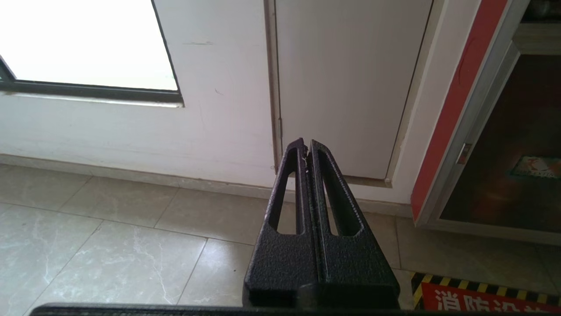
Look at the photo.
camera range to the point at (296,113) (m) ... 1.21
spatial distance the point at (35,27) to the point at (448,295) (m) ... 2.07
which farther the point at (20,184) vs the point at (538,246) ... point at (20,184)
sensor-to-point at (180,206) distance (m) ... 1.52
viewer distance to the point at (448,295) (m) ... 1.12
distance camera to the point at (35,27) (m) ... 1.25
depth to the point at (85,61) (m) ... 1.31
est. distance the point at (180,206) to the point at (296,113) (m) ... 0.81
